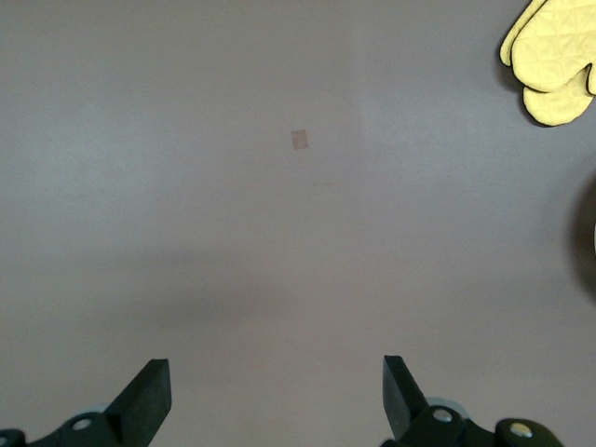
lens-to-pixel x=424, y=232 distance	585 mm
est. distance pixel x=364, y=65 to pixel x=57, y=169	532 mm
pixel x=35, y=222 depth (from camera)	610 mm
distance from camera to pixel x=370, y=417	623 mm
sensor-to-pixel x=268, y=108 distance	573 mm
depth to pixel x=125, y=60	574 mm
